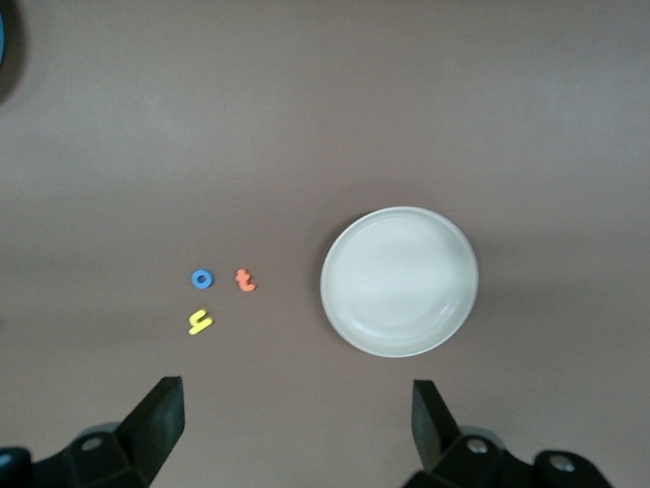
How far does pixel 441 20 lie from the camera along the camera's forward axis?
1.505 ft

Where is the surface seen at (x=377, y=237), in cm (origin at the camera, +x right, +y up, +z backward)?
(6.4, 1.0, -50.4)

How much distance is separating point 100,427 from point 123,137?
40.6cm

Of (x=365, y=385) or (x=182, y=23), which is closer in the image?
(x=182, y=23)

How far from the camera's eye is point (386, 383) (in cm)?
54.7

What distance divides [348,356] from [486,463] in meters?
0.451

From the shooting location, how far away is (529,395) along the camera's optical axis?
552mm

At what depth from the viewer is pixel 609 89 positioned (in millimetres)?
475

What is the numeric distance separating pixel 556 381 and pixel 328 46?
54.1 cm

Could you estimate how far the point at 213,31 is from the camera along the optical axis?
458mm

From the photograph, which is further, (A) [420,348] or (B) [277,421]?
(B) [277,421]

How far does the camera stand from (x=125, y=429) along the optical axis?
0.374 feet

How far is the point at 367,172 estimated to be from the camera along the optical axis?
49.2 cm

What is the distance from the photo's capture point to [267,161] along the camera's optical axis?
1.600ft

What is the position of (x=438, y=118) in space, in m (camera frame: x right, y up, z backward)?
(0.135, 0.156, -0.480)

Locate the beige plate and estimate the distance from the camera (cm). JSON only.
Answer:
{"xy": [399, 283], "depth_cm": 51.7}

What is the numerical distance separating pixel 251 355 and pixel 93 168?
313 mm
